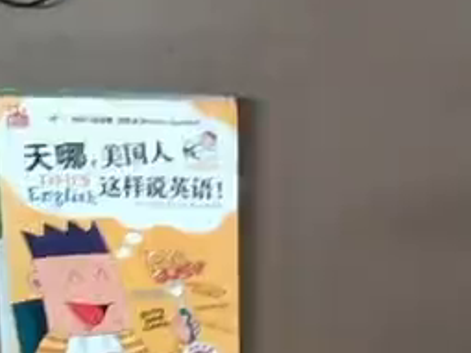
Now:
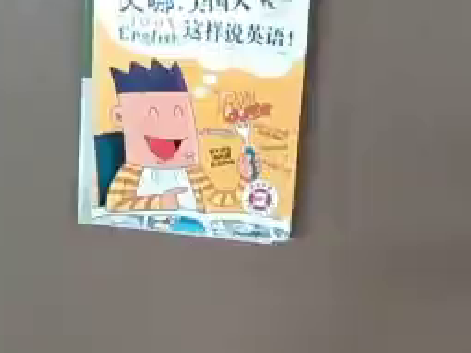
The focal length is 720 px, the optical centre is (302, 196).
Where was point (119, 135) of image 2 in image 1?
[39, 303]
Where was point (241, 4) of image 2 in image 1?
[160, 156]
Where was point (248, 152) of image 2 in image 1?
[183, 313]
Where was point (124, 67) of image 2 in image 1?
[37, 230]
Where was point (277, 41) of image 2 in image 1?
[205, 194]
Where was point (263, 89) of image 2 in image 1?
[193, 246]
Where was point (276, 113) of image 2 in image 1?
[210, 270]
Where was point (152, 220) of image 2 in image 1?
out of view
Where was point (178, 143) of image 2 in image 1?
[104, 307]
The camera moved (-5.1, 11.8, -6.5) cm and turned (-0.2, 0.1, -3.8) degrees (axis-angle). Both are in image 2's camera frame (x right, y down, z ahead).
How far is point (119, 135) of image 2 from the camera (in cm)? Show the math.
In image 1: (39, 303)
Lens distortion: small
Corrected for the turn = (39, 303) rotated by (0.2, -0.1, 3.8) degrees = (31, 283)
Disparity in y = 283 - 135 = 148 px
Pixels from centre = 283 - 196 = 87 px
Depth = (focal length * move down - pixels from centre * move ahead) / disparity = (720 * 11.8 - 87 * (-6.5)) / 148 = (8496 - (-565.5)) / 148 = 9061.5 / 148 = 61.2 cm
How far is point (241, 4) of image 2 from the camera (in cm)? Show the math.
In image 1: (160, 156)
Lens distortion: small
Corrected for the turn = (160, 156) rotated by (0.2, -0.1, 3.8) degrees = (162, 144)
Disparity in y = 144 - 4 = 140 px
Pixels from centre = 144 - 196 = -52 px
Depth = (focal length * move down - pixels from centre * move ahead) / disparity = (720 * 11.8 - (-52) * (-6.5)) / 140 = (8496 - 338) / 140 = 8158 / 140 = 58.3 cm
